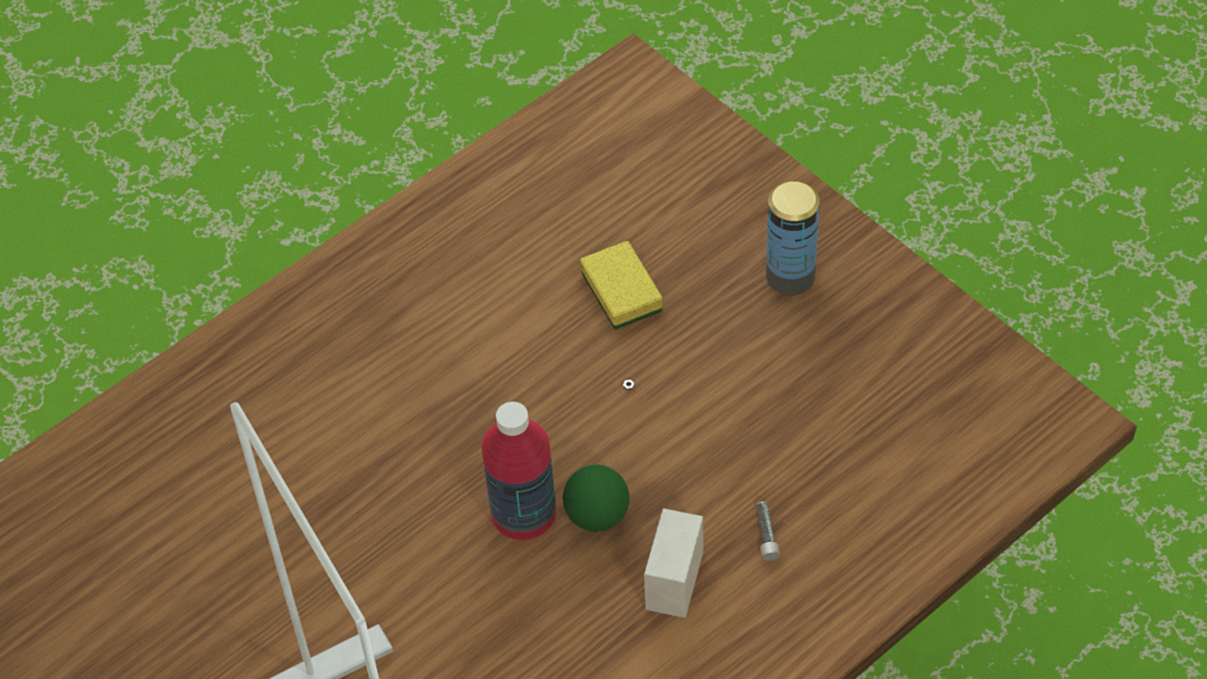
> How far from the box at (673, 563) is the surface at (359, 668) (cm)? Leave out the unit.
32
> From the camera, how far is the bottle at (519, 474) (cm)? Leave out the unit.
224
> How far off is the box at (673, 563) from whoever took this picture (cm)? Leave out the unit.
224
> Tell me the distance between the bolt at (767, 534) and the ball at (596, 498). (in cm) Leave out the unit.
17
